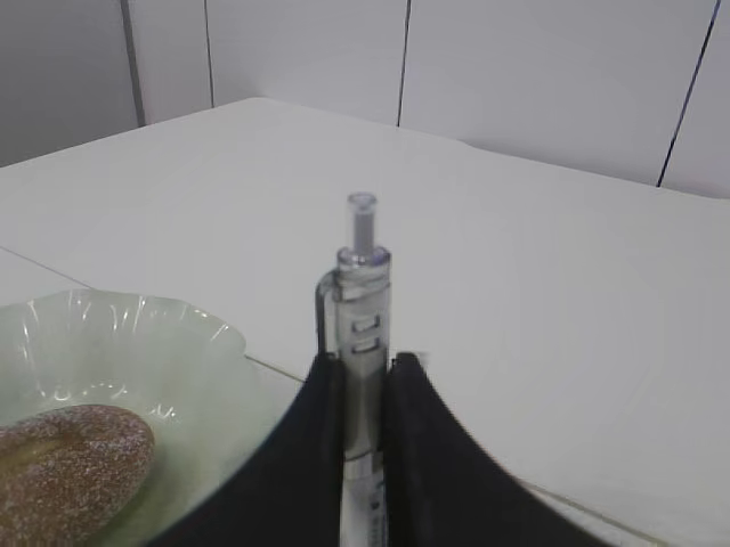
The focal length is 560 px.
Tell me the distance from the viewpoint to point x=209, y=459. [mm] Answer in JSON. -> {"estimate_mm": 307}
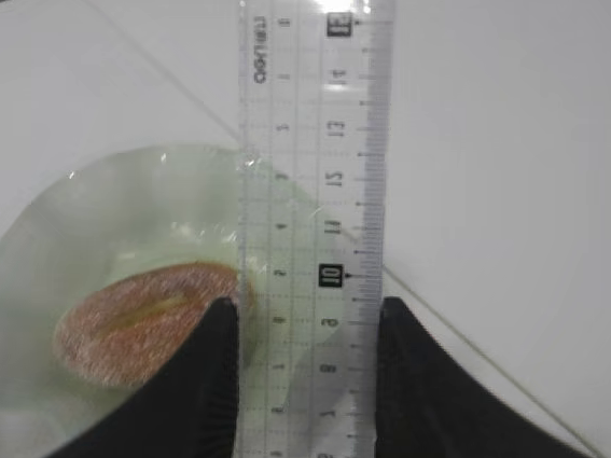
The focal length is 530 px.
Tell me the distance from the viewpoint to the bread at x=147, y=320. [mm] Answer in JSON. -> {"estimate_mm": 303}
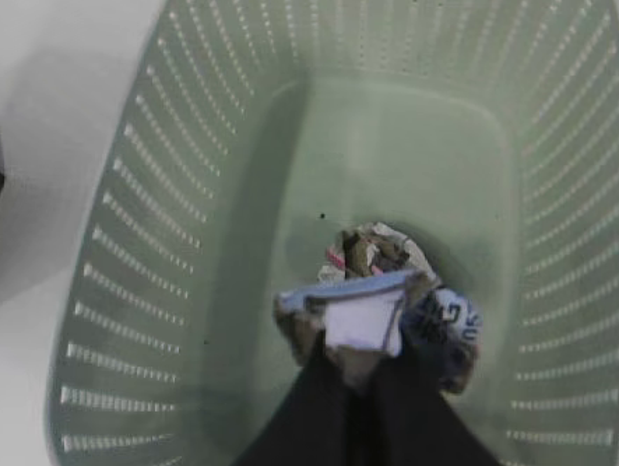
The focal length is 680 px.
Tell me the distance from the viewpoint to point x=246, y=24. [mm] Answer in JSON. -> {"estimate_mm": 276}
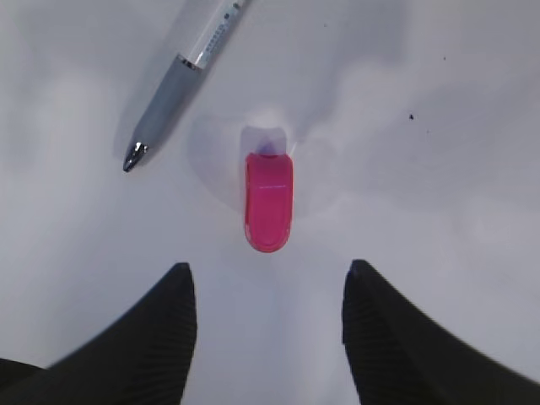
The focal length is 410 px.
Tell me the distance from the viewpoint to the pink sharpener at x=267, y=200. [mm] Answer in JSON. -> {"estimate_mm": 166}
